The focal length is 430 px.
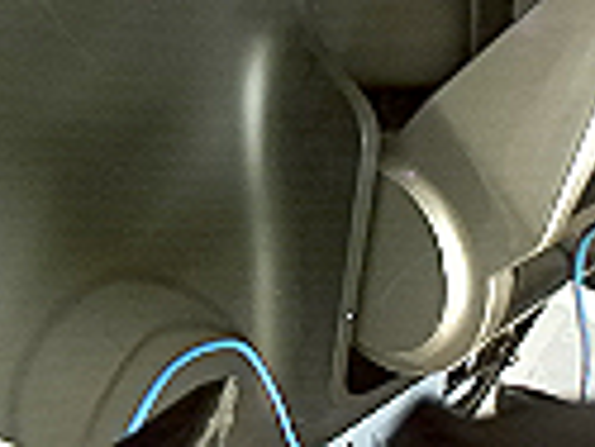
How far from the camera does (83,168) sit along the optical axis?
16.3cm

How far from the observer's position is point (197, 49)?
0.18 meters

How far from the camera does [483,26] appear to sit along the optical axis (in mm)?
330

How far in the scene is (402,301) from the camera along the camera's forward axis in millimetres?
214

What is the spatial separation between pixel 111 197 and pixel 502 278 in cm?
16.8

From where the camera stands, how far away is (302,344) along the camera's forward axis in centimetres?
24.6

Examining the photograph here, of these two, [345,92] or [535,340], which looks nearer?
[345,92]

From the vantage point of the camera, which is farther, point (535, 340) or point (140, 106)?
point (535, 340)

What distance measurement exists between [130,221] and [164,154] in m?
0.03

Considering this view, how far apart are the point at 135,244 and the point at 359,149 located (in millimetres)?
108

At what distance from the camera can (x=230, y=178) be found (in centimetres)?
20.7

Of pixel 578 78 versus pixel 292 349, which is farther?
pixel 292 349

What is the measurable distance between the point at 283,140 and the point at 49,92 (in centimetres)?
10.0

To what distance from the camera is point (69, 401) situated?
180 millimetres

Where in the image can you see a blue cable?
(235,344)

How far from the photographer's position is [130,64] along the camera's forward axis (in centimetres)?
16.4

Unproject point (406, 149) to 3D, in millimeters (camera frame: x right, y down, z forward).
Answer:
(50, -34, 199)

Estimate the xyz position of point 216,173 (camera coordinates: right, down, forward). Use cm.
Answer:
(-3.8, -2.4, 20.1)
